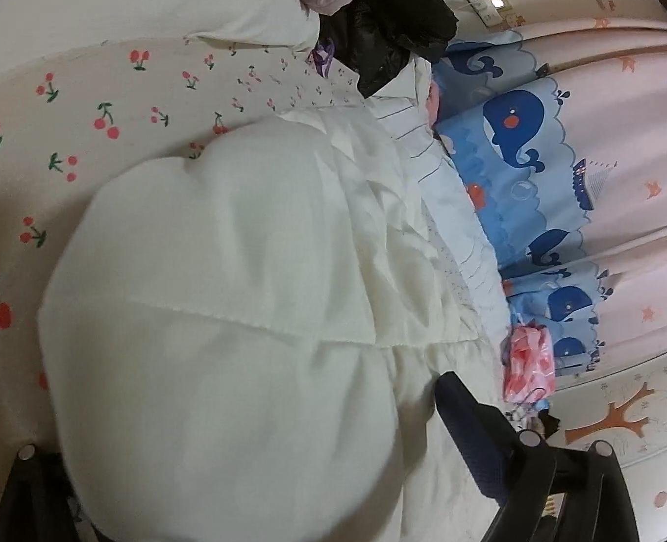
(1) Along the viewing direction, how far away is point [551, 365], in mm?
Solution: 951 millimeters
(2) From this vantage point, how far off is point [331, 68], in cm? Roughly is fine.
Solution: 38 centimeters
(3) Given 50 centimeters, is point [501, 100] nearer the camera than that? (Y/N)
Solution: N
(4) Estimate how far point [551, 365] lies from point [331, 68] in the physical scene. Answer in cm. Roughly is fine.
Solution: 126 centimeters
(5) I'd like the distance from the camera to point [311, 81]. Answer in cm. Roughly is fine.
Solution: 30 centimeters
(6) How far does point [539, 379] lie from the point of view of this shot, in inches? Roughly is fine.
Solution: 36 inches
